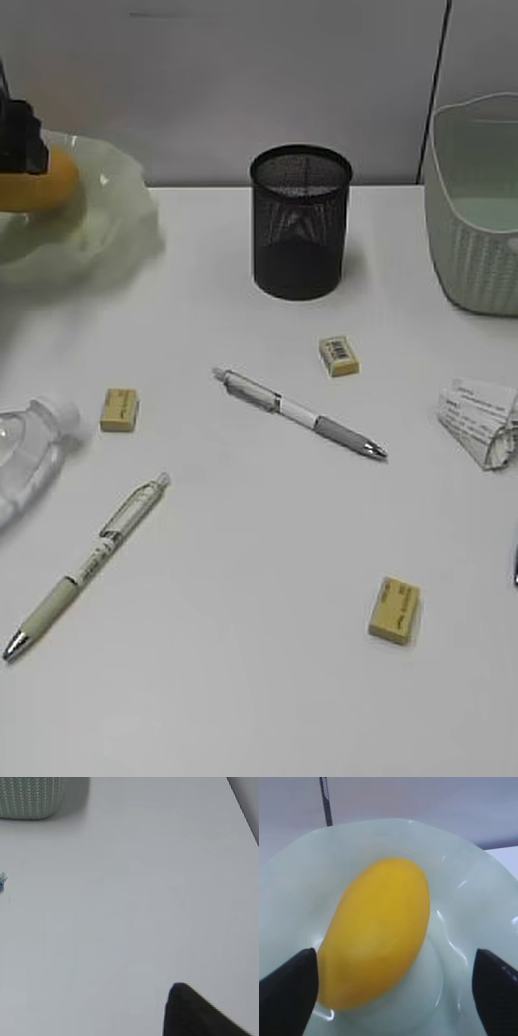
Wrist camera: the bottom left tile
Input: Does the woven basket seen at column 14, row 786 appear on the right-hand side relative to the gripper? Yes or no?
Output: no
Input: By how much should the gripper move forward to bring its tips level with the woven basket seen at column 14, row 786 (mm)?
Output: approx. 423 mm
